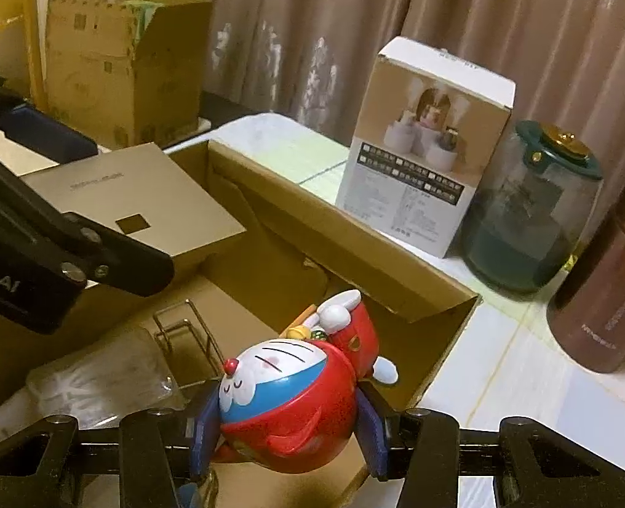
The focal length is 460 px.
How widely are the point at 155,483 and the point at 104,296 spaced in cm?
25.7

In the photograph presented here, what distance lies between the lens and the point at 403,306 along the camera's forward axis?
0.260m

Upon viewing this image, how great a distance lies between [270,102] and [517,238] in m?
1.357

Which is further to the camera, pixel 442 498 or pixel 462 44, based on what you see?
pixel 462 44

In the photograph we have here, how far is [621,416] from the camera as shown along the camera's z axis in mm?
355

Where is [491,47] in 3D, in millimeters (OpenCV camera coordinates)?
(479, -553, 1061)

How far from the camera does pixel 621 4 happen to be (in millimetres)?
801

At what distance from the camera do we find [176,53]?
1.039 meters

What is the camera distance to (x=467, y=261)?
1.578 feet

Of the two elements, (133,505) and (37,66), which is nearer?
(133,505)

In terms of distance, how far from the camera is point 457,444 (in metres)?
0.078

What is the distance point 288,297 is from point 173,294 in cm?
10.1

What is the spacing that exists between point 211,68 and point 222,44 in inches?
4.66

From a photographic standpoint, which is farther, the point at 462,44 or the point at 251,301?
the point at 462,44

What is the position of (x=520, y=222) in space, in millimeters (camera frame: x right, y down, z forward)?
(201, -32, 407)

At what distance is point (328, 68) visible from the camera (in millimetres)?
1419

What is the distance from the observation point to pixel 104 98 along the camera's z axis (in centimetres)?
102.8

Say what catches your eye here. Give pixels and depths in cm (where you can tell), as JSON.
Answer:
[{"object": "wire rack", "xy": [185, 336]}, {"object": "clear plastic bag", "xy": [105, 379]}, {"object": "cardboard box", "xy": [351, 250], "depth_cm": 26.6}]
